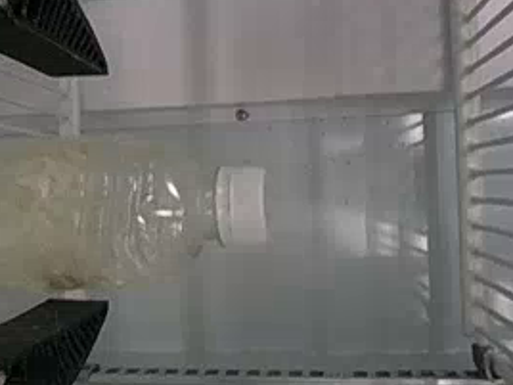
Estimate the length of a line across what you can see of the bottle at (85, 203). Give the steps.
Actual size ≈ 5.8 cm
Edges: (85, 141), (87, 288)
Size in pixels = √((87 - 85)² + (288 - 141)²) = 147 px
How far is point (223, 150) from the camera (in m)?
0.324
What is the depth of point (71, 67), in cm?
17.0
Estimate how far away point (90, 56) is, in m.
0.169
